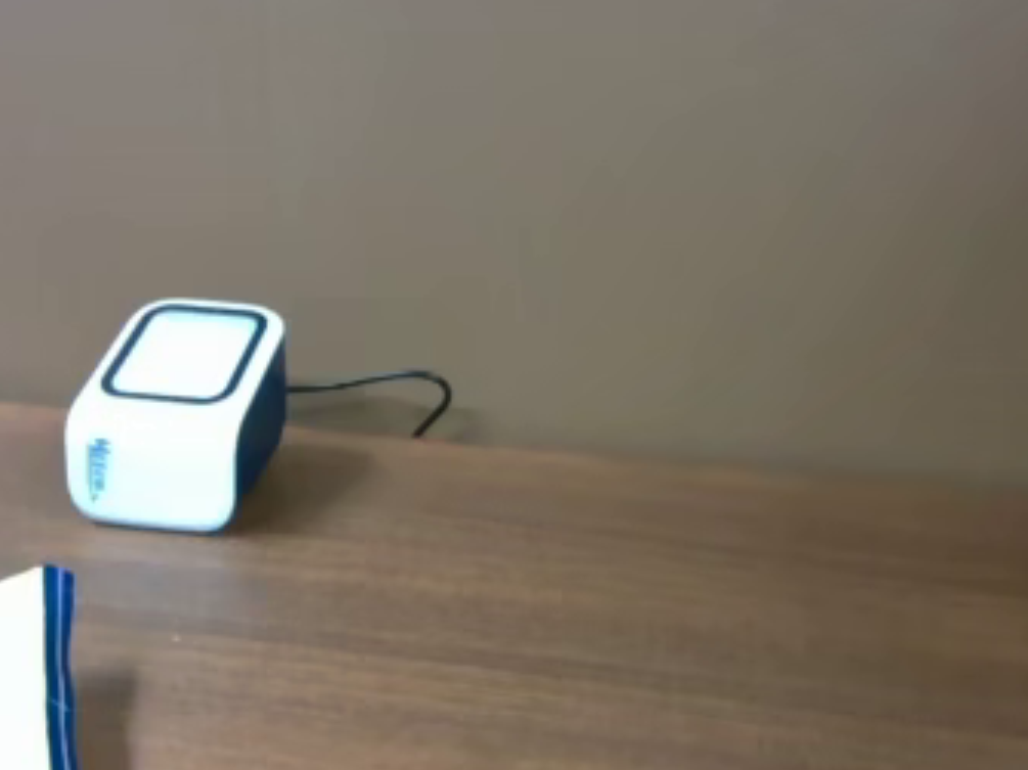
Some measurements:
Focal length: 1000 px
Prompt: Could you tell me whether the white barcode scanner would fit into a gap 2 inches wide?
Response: no

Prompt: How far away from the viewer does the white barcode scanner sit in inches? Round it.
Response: 20 inches

